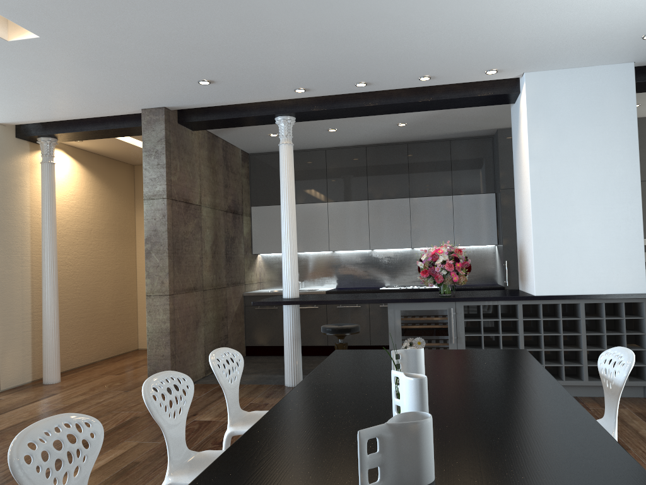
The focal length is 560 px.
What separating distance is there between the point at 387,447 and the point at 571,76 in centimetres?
471

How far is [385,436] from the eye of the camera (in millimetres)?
1408

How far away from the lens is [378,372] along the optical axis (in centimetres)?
288

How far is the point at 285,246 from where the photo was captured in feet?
19.7

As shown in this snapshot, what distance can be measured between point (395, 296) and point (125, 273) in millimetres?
4919

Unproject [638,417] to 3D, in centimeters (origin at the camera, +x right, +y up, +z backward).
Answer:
(249, -138, -441)

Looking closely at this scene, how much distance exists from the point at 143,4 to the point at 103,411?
3.59 metres

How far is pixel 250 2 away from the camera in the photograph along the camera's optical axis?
3.61m

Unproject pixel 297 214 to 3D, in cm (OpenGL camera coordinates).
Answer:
(-38, 42, -833)

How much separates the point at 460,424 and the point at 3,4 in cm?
362

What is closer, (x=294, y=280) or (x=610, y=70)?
(x=610, y=70)

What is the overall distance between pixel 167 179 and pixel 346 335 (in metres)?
2.48

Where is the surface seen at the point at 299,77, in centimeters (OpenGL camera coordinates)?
(-22, 150, -509)

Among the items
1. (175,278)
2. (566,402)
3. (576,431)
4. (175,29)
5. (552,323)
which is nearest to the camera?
(576,431)

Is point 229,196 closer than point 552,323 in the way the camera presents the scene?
No

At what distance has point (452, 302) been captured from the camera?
530 centimetres

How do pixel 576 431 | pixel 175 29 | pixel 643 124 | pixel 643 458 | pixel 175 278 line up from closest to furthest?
pixel 576 431, pixel 643 458, pixel 175 29, pixel 175 278, pixel 643 124

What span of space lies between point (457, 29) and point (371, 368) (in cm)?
263

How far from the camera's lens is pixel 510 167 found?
735 centimetres

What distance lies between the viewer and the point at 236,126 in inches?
252

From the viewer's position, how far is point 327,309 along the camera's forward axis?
25.5 ft

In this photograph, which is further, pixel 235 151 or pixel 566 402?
pixel 235 151

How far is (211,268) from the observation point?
6.93 m
